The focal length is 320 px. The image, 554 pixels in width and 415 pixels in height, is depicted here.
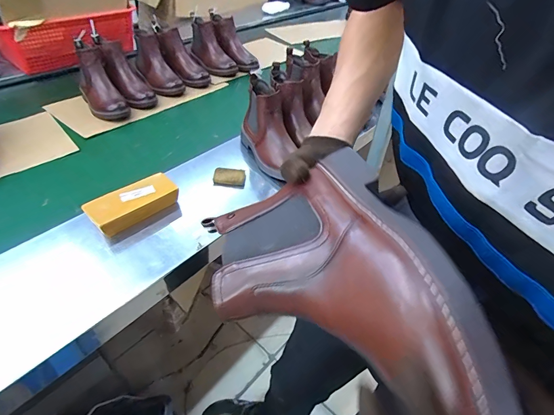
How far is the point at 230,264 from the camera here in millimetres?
282

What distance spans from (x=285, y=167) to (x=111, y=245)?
407 mm

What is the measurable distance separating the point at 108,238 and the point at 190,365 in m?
0.73

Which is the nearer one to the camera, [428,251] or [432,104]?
[428,251]

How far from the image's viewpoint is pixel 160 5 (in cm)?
147.2

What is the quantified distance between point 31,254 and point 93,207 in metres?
0.12

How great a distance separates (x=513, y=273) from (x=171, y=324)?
3.874ft

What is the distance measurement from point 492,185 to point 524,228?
0.105 feet

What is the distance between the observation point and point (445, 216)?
25.9 cm

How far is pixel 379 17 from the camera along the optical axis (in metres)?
0.39

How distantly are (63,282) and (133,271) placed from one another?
4.09 inches

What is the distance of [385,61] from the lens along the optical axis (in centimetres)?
39.3

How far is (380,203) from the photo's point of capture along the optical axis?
0.25m

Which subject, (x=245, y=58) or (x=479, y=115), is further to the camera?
(x=245, y=58)

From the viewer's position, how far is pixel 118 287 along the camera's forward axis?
0.51 meters

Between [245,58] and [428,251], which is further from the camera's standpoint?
[245,58]

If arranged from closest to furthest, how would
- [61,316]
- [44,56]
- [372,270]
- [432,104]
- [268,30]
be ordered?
[372,270] < [432,104] < [61,316] < [44,56] < [268,30]

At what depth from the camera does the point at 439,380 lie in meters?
0.18

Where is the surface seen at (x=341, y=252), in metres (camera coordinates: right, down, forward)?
(0.048, 0.033, 0.240)

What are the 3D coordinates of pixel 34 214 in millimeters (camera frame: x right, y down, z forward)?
(-521, 15, 694)

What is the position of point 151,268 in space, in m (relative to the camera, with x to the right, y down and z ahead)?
(-0.211, 0.103, 0.543)

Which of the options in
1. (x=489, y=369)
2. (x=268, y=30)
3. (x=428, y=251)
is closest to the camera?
(x=489, y=369)

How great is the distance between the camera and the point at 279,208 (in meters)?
0.32
